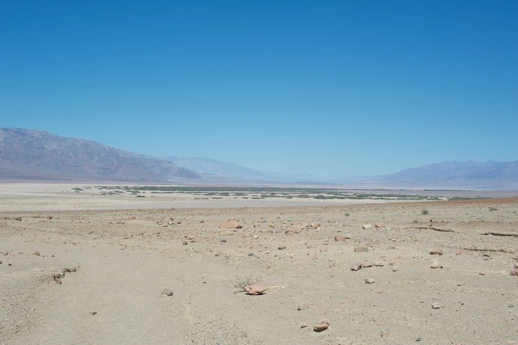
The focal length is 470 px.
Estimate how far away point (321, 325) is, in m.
7.49
